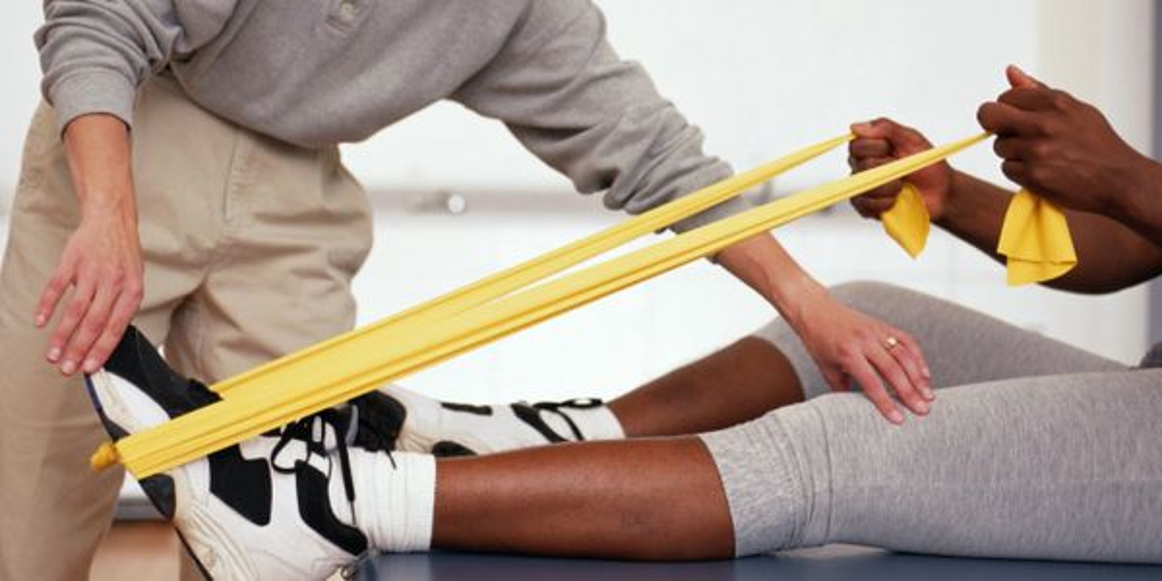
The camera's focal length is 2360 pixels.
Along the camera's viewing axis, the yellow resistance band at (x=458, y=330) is 230.8 centimetres out.
